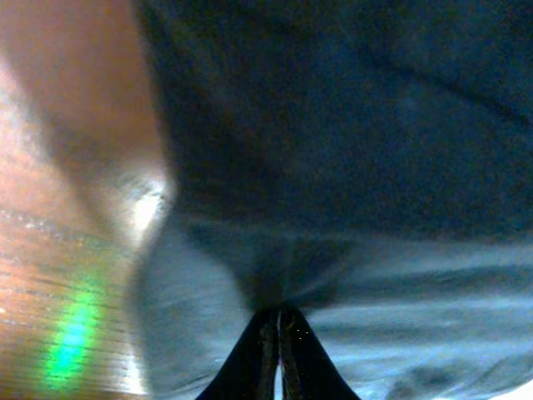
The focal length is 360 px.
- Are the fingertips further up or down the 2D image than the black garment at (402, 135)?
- down
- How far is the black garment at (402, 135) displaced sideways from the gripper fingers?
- right: 0.9 inches
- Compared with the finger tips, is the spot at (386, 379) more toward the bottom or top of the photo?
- bottom
